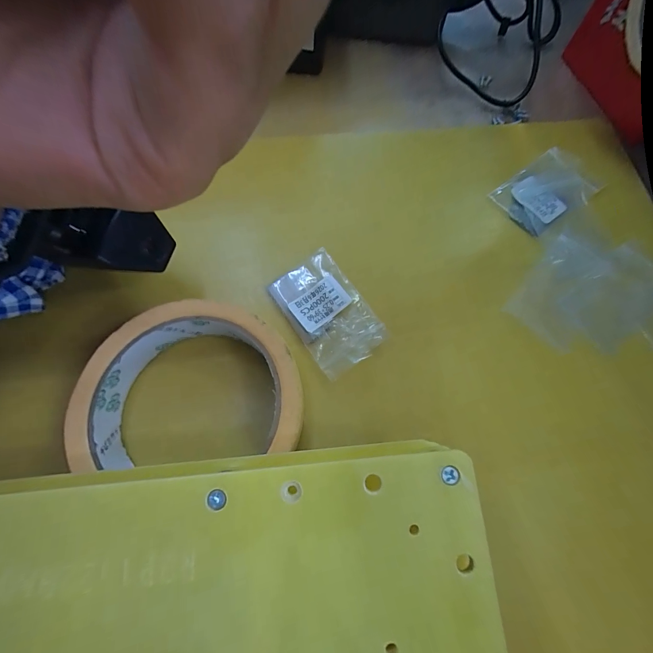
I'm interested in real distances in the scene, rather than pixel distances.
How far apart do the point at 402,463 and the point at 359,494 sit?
1.6 centimetres

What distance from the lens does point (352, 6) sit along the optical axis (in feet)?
0.747

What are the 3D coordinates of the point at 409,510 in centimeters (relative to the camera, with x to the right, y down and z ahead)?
(2.4, 5.4, 9.6)

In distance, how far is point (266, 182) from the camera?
0.235 meters

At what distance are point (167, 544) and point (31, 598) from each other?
36mm

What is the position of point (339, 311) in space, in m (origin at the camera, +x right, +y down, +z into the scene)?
(0.007, -0.008, 0.174)

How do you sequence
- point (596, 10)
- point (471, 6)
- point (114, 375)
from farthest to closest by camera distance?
point (471, 6) > point (596, 10) > point (114, 375)

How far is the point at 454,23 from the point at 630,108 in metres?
0.143

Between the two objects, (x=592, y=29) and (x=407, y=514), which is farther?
(x=592, y=29)

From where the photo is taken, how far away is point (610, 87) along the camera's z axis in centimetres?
23.2

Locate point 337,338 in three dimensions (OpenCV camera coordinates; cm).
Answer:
(0.5, 0.6, 17.0)

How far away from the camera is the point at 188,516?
9.4cm

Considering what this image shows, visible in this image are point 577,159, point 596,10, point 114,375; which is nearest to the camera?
point 114,375

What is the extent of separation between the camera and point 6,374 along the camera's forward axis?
0.165 m

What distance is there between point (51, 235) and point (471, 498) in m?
0.176

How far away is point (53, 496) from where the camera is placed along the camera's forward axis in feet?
0.309

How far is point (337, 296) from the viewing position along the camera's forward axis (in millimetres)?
175

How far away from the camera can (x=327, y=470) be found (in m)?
0.098

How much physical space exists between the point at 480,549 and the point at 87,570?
0.362 feet

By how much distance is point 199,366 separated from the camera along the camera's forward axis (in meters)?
0.168

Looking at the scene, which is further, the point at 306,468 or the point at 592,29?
the point at 592,29

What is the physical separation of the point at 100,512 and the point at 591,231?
0.867 feet
